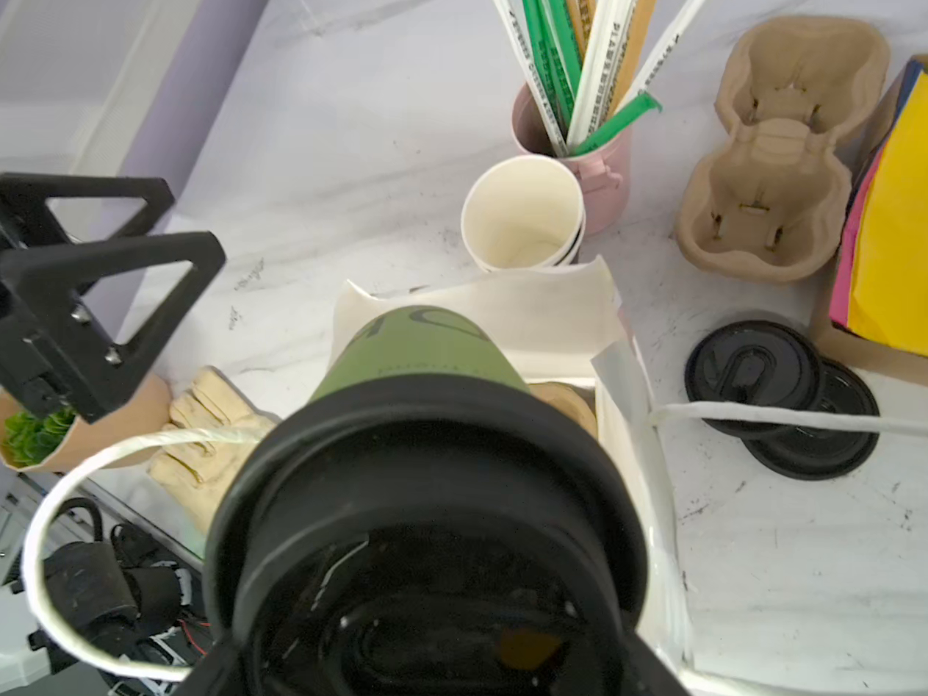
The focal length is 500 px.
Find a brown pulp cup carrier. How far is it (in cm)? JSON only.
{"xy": [761, 214], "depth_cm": 41.1}
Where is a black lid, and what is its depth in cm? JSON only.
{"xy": [810, 453], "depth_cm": 35.6}
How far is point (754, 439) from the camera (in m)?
0.377
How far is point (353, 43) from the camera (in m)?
0.636
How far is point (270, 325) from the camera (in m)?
0.574
